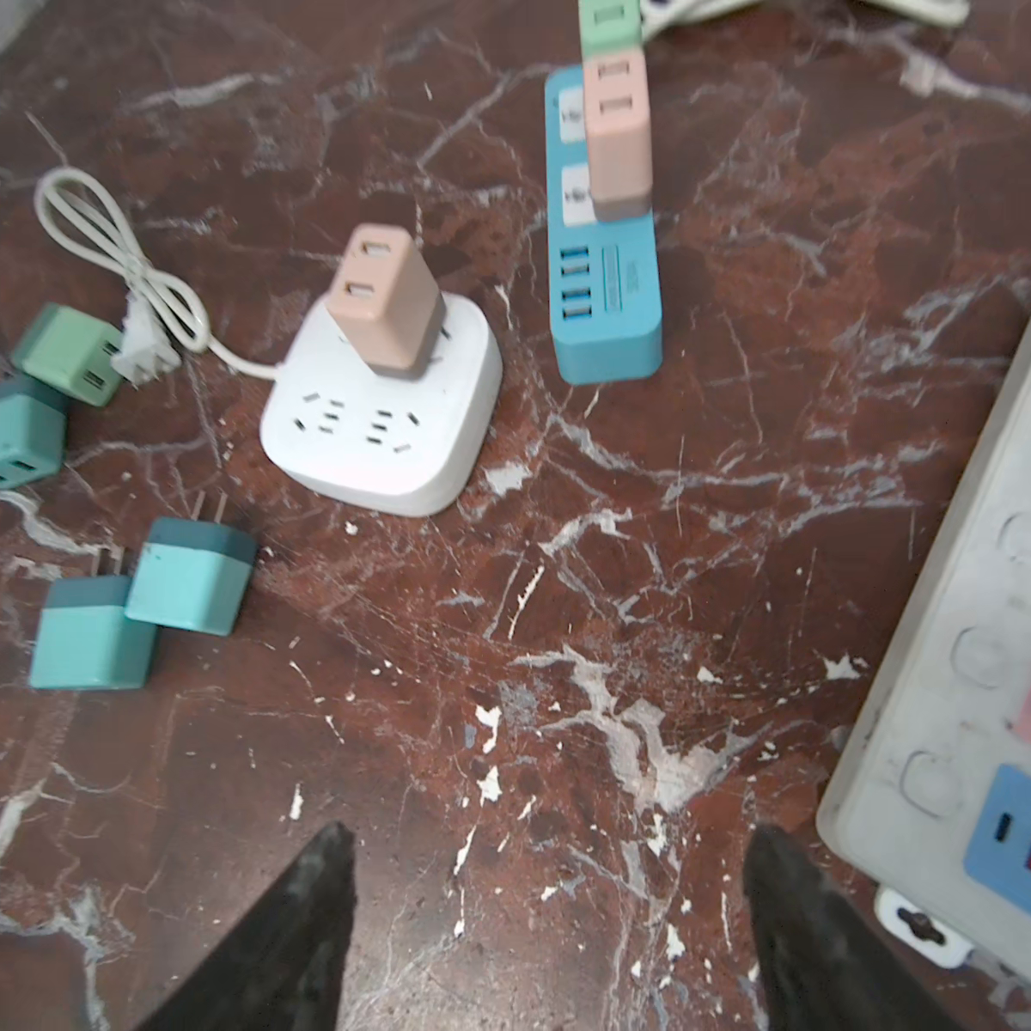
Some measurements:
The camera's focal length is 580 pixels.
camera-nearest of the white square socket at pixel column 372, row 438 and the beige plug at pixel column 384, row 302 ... beige plug
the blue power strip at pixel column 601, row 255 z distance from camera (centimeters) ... 26.6
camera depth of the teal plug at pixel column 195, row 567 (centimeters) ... 25.7
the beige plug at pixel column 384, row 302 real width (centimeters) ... 4.7
